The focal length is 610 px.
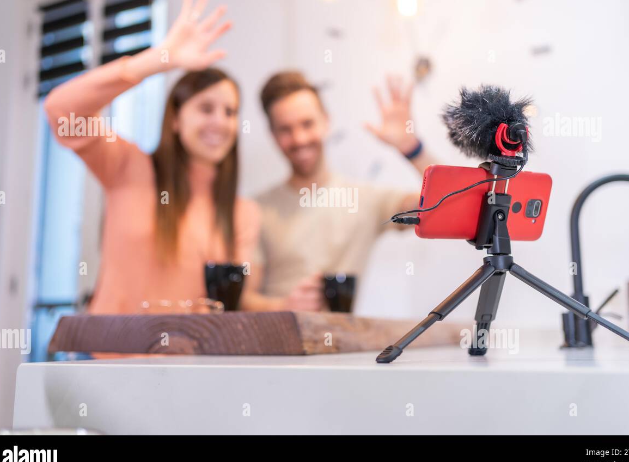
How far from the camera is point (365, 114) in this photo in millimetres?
2068

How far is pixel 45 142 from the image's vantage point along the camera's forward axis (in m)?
2.93

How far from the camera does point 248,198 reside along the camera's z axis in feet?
7.28

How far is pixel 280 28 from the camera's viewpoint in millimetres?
2270

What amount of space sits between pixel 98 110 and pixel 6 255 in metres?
1.46

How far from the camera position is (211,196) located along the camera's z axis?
220 centimetres

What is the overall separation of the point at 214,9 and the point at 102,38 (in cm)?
61

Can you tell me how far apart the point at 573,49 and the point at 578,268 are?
2.89 ft

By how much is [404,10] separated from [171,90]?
1.00 metres

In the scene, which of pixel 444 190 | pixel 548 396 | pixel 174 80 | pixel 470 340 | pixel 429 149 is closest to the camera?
pixel 548 396

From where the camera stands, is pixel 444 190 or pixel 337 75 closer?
pixel 444 190

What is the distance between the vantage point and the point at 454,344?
4.73 ft

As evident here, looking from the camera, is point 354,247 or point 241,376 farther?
point 354,247

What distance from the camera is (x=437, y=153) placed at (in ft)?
6.31

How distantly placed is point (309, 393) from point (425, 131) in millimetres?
1464

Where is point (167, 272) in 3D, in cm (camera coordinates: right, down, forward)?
(-51, 14, 210)

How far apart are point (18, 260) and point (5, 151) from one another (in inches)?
20.7

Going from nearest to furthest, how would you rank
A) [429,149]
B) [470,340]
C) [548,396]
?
[548,396] → [470,340] → [429,149]

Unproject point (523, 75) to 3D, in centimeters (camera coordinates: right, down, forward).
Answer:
(64, -47, 183)

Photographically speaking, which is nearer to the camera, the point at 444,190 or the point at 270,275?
the point at 444,190

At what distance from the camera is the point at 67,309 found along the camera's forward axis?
2743mm

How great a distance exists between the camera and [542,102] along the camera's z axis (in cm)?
180

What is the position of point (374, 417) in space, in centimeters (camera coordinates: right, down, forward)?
(6, 19, 61)
